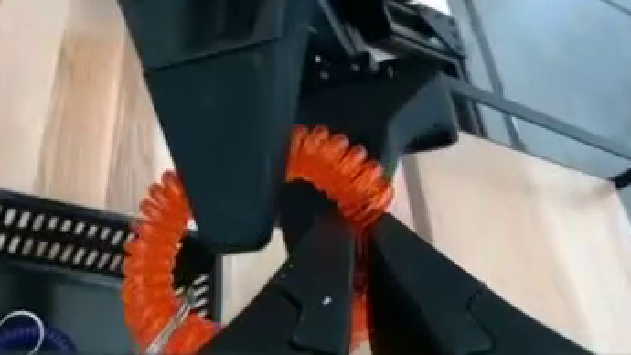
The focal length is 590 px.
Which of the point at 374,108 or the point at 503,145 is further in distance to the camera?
the point at 503,145

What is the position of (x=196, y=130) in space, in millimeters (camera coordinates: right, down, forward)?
(-21, -9, 106)

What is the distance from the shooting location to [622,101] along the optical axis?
3250 millimetres

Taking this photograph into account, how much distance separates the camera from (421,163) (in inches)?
12.95

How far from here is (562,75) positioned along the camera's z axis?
9.914 ft

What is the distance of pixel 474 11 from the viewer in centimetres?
286.1

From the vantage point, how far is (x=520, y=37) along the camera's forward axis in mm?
2997

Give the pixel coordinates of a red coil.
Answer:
(152, 275)

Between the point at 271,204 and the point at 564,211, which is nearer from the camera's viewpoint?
the point at 271,204

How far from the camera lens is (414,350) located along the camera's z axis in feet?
0.241

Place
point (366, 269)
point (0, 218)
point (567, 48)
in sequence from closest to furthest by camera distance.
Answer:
1. point (366, 269)
2. point (0, 218)
3. point (567, 48)

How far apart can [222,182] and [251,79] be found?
1.9cm

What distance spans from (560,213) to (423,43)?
31.5 centimetres

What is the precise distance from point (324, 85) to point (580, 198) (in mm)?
292

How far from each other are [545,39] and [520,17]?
7.10 inches

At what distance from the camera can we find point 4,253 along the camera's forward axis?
0.321 meters

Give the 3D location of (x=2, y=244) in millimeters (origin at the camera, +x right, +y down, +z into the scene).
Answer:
(-168, 36, 316)

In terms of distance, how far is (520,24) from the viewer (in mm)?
3074
